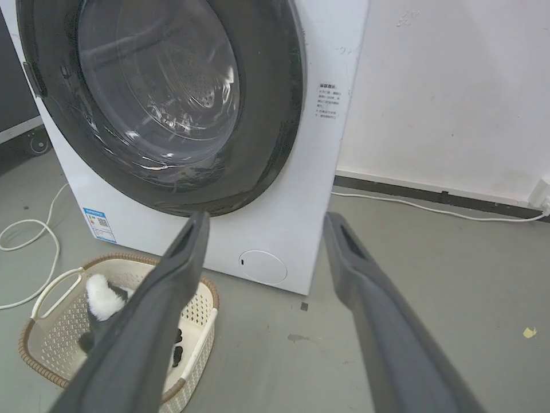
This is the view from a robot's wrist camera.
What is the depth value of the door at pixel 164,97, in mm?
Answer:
Its depth is about 489 mm.
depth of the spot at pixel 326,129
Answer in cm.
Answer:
That's 41.0 cm.
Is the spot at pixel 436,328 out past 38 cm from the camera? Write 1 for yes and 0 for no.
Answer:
1
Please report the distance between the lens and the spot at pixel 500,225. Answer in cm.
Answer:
Approximately 93.2 cm.
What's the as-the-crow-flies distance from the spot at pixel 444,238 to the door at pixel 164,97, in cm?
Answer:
Estimated: 86.4 cm.
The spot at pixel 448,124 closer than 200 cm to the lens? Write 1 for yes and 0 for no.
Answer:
1
